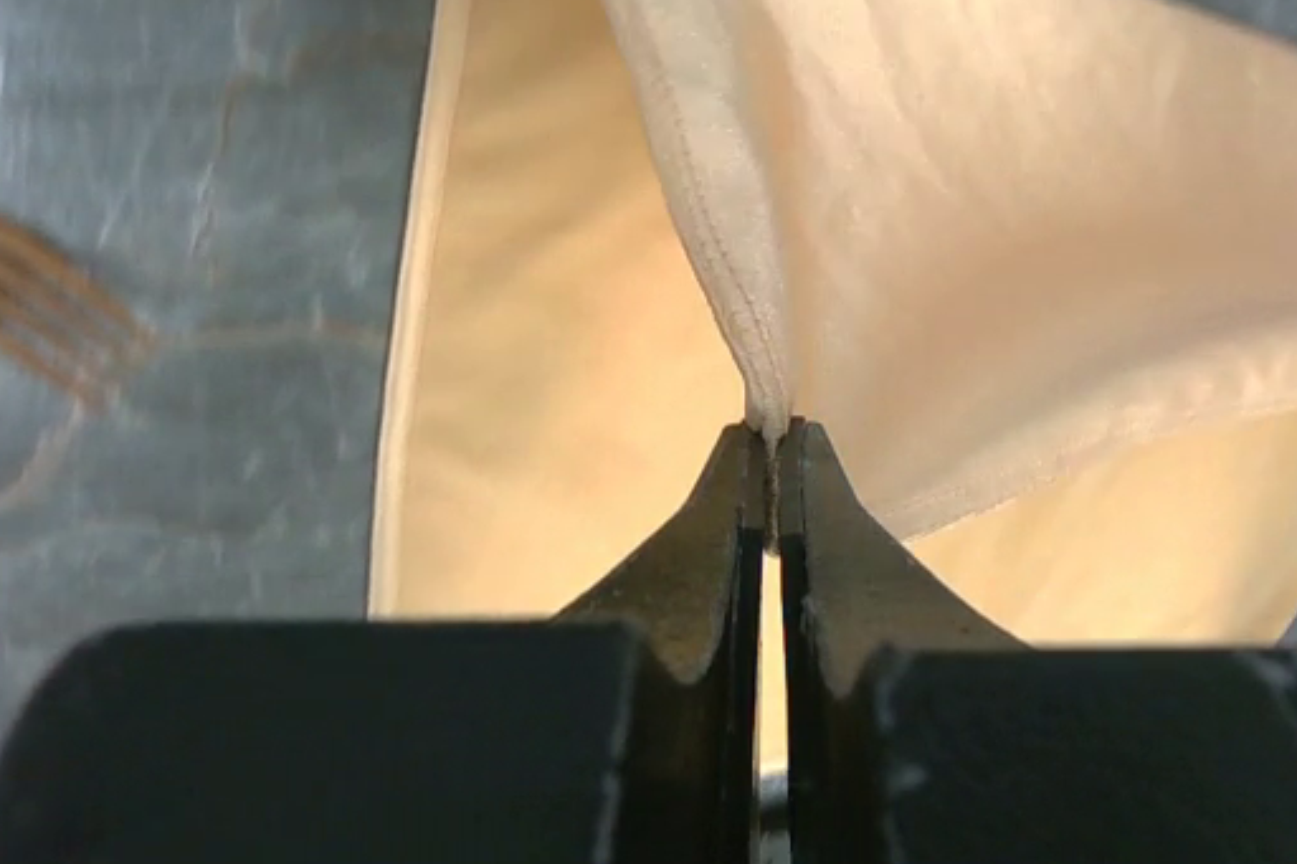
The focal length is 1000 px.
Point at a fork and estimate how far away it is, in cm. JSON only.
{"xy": [31, 307], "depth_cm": 20.7}
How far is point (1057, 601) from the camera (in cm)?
44.0
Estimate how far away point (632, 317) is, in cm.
28.1
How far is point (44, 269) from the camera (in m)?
0.206
